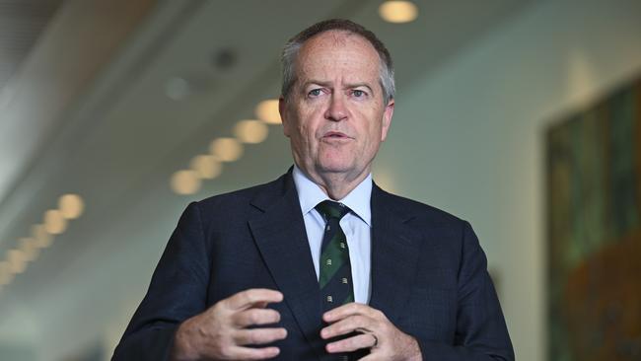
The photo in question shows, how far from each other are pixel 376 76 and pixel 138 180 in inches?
437

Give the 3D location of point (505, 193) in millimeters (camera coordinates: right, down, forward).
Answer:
(1524, 110, 10922)

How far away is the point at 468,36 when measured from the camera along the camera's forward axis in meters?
11.1

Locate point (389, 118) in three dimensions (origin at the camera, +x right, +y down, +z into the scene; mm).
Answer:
(158, -142, 3057)

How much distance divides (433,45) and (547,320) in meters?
2.49

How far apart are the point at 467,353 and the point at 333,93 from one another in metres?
0.63

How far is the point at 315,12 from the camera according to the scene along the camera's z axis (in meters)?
9.08

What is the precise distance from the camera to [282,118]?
2.99 meters

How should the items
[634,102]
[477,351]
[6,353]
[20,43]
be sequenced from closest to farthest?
1. [477,351]
2. [634,102]
3. [20,43]
4. [6,353]

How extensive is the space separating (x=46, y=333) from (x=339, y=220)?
59.8 ft

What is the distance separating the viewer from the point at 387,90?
9.70ft

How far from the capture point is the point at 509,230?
10812 millimetres

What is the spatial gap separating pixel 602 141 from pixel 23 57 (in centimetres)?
485

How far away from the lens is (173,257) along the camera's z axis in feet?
9.05

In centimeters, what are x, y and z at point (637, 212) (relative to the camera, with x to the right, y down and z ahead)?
(214, 22, 893)

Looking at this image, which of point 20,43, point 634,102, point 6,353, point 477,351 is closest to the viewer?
point 477,351

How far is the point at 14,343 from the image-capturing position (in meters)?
21.0

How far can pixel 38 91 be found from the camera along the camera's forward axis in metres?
11.6

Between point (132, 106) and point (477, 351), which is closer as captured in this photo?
point (477, 351)

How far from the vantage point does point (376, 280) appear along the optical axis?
2752 millimetres

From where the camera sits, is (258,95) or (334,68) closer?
(334,68)

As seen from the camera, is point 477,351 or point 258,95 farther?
point 258,95

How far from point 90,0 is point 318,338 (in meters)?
7.17
